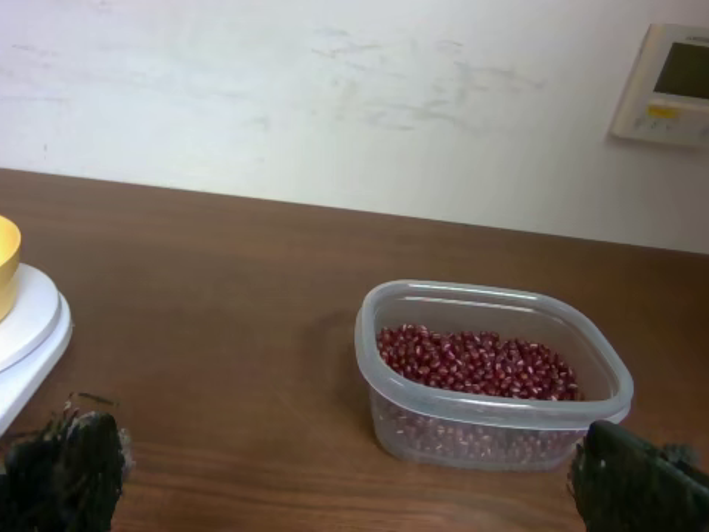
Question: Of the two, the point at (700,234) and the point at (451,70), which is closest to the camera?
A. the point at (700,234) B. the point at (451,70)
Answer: B

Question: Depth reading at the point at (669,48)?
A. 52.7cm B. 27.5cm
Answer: A

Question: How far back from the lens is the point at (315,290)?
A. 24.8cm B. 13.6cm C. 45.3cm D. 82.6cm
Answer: C

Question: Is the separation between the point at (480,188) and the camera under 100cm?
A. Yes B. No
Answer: A

